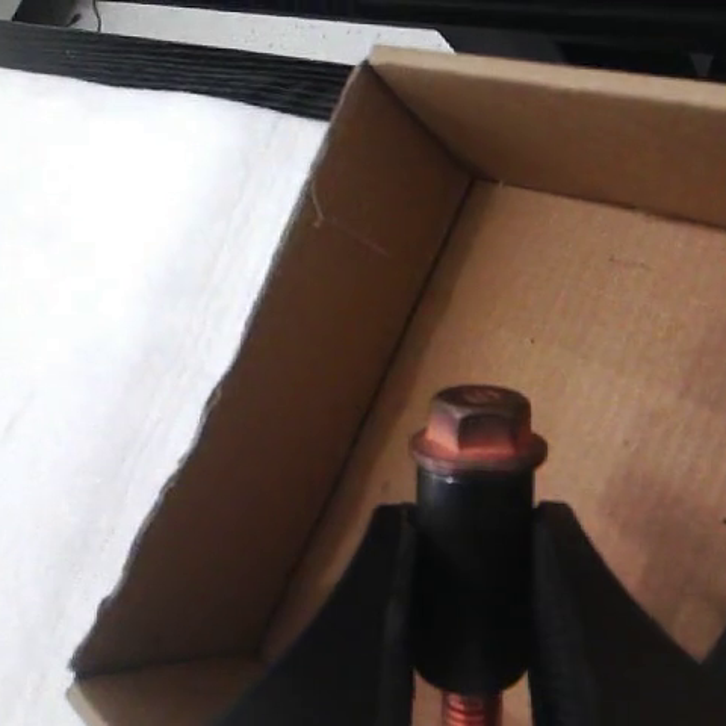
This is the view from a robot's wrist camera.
the rusty bolt at 480,424 est. width (mm):
16
the rusty bolt at 480,424–the white cloth at 133,210 distance (mm):
223
nearer of the cardboard box and the white cloth:
cardboard box
